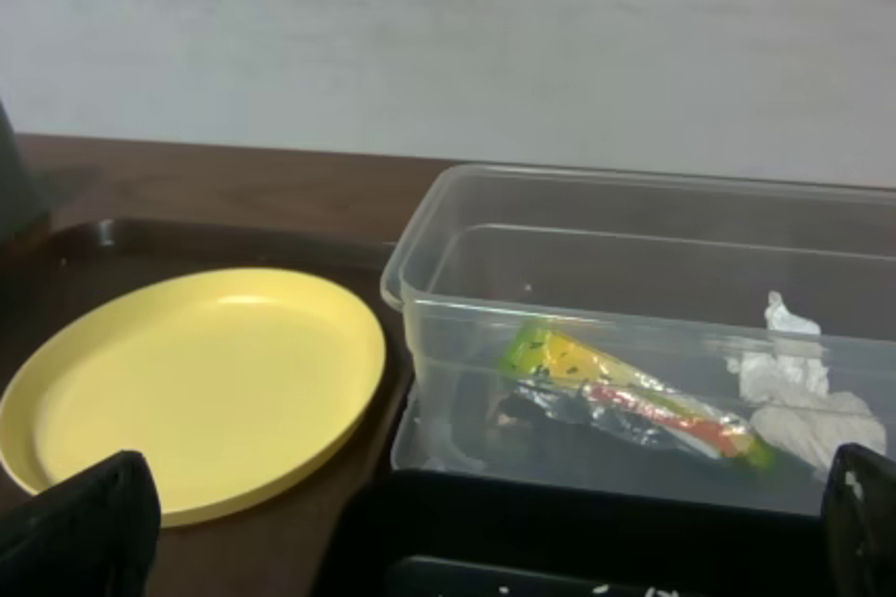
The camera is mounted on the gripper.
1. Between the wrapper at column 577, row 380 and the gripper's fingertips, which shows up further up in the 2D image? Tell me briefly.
In the 2D image, the wrapper at column 577, row 380 appears further up.
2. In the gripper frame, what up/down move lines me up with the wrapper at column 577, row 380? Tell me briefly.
You'd move 9 cm down.
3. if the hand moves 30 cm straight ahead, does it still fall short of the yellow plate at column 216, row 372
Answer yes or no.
No.
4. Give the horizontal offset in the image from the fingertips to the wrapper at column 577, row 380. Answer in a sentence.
With respect to the gripper tips, the lateral displacement of the wrapper is 4 cm right.
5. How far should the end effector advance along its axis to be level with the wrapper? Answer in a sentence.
Along where the gripper points, the separation between its tips and the wrapper is 16 cm.
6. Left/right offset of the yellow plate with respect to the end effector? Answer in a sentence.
Lining my fingers up with the yellow plate takes a sideways move of 14 cm left.
